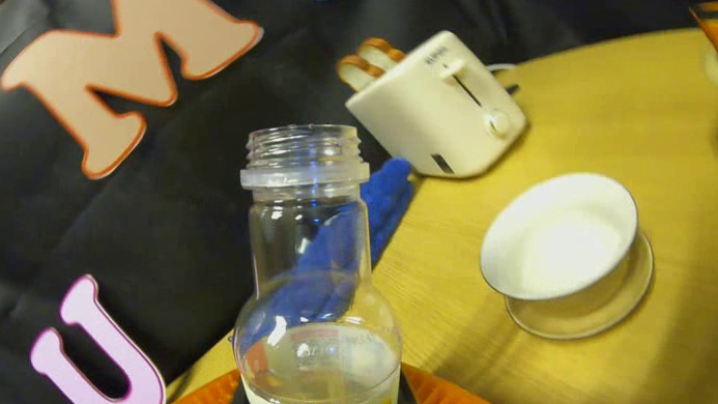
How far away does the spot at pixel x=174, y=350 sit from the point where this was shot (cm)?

41.4 centimetres.

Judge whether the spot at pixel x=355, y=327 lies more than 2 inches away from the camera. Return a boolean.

True

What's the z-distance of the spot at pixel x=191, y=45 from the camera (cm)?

39.6 centimetres.

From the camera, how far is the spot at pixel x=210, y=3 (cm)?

39.7 centimetres.

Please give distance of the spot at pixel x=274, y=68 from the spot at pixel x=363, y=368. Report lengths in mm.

483 millimetres.

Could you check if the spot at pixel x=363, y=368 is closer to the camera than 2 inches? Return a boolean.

False

